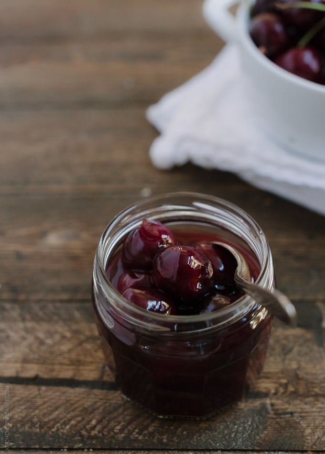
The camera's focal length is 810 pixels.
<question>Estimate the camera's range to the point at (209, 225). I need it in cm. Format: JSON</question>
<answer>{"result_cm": 34.5}</answer>
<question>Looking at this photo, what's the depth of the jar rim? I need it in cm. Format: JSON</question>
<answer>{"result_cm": 27.6}</answer>
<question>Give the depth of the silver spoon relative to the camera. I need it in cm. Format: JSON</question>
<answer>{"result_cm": 27.7}</answer>
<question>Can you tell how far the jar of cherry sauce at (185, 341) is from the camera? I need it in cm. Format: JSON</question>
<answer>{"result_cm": 28.3}</answer>
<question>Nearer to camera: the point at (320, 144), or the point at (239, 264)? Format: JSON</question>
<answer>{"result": "point at (239, 264)"}</answer>
